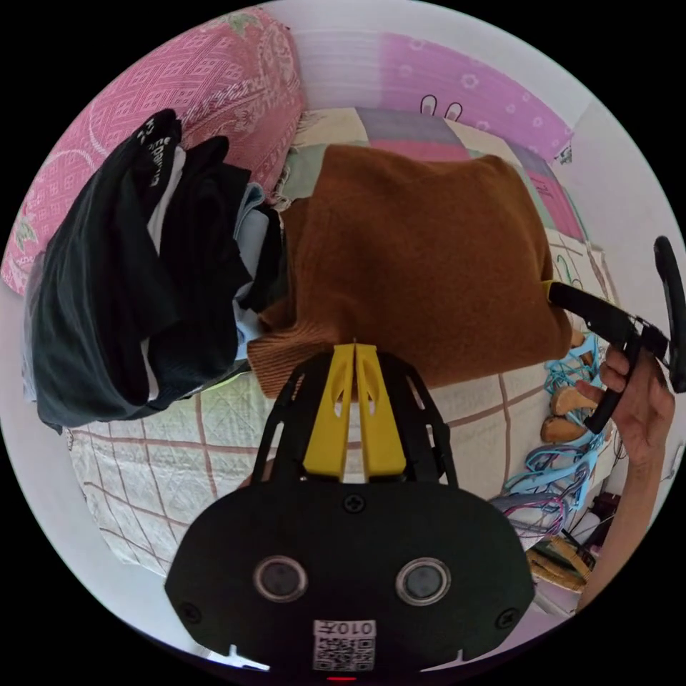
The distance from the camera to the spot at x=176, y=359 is 9.1 cm.
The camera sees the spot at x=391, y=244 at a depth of 17.3 cm.
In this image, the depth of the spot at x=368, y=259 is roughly 17.6 cm.
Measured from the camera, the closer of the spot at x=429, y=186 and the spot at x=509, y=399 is the spot at x=429, y=186.
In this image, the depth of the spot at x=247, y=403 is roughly 33.1 cm.
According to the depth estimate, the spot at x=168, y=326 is 8.4 cm from the camera.
